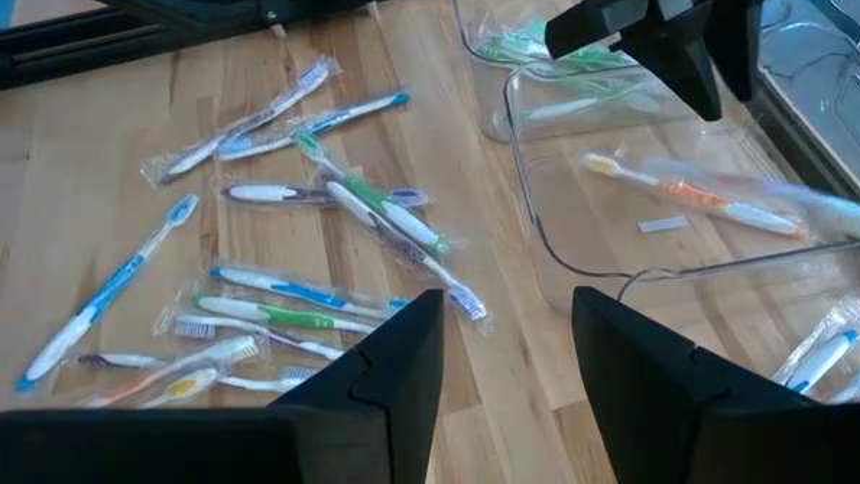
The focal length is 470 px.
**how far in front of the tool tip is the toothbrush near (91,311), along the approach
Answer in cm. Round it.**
22 cm from the fingertips.

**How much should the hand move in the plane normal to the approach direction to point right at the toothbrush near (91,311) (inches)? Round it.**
The gripper should go 12 in to the left and 5 in down.

